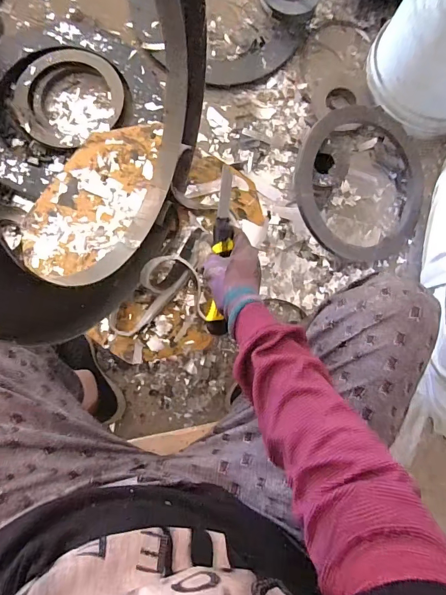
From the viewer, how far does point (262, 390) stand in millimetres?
388

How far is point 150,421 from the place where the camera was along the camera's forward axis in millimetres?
825

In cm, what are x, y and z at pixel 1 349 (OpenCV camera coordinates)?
(-28.4, 6.7, 47.1)

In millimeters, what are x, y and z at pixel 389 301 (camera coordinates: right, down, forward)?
(193, 5, 426)

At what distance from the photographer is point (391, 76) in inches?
33.52

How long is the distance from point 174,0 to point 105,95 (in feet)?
2.01

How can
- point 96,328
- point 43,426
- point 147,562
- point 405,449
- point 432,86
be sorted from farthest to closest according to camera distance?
1. point 432,86
2. point 405,449
3. point 96,328
4. point 43,426
5. point 147,562

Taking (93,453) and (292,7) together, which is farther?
(292,7)

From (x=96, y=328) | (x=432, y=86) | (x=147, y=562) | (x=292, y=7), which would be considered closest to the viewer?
(x=147, y=562)

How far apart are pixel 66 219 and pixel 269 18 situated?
77.2 centimetres

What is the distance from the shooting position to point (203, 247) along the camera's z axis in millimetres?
498

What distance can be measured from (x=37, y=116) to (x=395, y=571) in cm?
105.7

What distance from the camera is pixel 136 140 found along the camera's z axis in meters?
0.63

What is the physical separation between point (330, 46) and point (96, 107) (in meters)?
0.63

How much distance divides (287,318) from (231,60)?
2.237 ft

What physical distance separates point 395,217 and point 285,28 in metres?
0.57

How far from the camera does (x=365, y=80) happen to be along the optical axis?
0.95m

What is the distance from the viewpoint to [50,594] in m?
0.22

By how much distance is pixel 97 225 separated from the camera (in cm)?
60.0

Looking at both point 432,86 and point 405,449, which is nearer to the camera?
point 405,449

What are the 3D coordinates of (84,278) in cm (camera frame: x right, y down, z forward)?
(-16.2, -2.2, 43.2)

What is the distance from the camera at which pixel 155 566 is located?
0.29 metres

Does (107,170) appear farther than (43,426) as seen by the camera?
Yes
